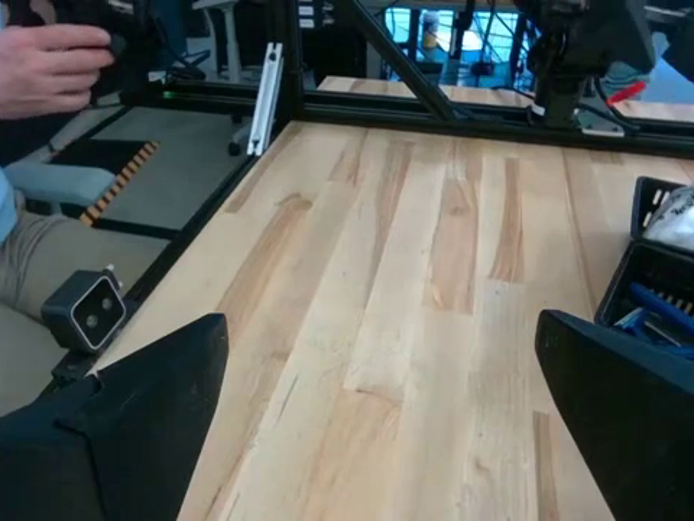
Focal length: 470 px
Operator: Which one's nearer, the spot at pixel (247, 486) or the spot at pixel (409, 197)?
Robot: the spot at pixel (247, 486)
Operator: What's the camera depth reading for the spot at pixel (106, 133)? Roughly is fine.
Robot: 266 centimeters
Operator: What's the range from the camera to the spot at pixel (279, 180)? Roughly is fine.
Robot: 56 centimeters
